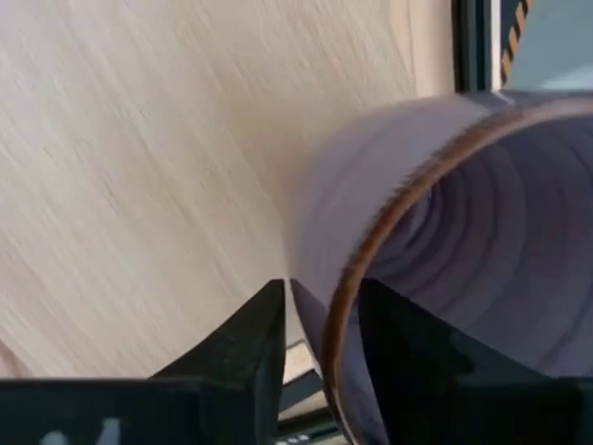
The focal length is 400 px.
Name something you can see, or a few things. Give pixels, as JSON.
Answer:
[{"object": "purple mug", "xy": [489, 247]}]

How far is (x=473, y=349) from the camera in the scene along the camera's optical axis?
6.7 cm

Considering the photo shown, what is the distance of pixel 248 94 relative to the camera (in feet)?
0.50

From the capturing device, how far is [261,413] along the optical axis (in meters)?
0.06

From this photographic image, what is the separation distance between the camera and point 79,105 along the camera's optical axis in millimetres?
140

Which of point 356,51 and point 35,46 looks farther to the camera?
point 356,51

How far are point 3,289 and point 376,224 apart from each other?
0.496 ft

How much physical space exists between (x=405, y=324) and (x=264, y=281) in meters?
0.10

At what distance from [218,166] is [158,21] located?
0.05 metres

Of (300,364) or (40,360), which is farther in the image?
(300,364)

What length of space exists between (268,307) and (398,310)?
2.7cm

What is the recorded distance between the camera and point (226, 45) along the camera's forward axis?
5.75 inches

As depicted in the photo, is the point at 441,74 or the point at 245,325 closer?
the point at 245,325

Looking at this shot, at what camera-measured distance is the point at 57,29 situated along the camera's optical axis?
0.13 metres

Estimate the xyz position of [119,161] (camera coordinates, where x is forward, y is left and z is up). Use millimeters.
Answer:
(148, 66, 23)

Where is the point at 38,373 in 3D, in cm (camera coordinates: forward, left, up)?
(16.0, 10.5, -6.2)

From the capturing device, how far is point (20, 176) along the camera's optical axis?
0.14 m

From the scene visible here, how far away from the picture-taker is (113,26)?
0.14 metres
